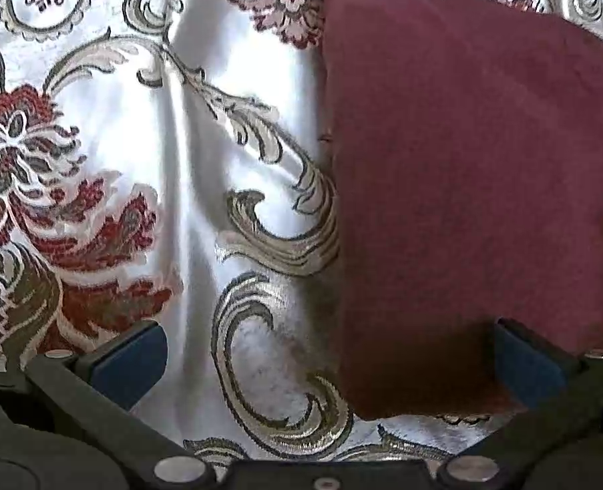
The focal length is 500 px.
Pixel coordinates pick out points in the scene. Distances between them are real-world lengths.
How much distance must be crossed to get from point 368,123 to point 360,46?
52 mm

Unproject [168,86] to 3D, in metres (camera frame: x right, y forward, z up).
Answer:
(-0.069, 0.241, 0.080)

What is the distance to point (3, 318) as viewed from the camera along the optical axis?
0.550 ft

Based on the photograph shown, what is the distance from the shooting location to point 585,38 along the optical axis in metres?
0.281

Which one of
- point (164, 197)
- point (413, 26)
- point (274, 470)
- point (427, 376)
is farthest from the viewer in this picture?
point (413, 26)

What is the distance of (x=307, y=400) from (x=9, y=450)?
5.12 inches

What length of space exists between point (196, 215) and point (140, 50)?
0.116 m

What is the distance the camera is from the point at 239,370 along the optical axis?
7.09 inches

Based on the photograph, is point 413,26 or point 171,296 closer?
point 171,296

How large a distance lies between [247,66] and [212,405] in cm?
18.1

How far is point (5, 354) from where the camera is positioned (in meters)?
0.161

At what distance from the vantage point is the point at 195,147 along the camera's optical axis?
8.79 inches

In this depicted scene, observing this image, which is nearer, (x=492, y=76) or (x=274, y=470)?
(x=274, y=470)

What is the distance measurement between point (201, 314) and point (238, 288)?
0.060 ft

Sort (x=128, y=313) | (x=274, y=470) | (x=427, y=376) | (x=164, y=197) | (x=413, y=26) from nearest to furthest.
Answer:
1. (x=274, y=470)
2. (x=427, y=376)
3. (x=128, y=313)
4. (x=164, y=197)
5. (x=413, y=26)

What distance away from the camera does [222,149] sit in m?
0.230

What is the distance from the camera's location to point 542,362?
11.0 centimetres

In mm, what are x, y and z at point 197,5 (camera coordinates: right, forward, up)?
(-62, 264, 139)

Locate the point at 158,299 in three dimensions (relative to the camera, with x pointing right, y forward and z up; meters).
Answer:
(-0.055, 0.186, -0.021)

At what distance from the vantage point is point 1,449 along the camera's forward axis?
0.200 ft

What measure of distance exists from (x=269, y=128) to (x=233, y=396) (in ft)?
0.436

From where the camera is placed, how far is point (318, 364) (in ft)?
0.612

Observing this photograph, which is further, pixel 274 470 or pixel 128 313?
pixel 128 313
